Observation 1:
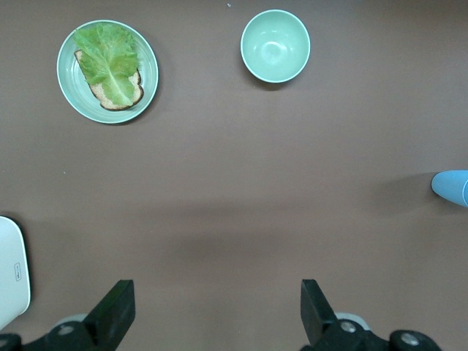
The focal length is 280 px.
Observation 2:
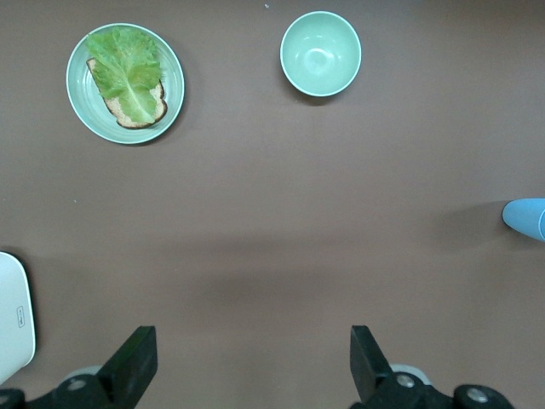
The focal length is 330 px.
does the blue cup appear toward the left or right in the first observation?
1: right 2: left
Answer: 1
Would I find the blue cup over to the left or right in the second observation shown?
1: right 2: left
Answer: 1
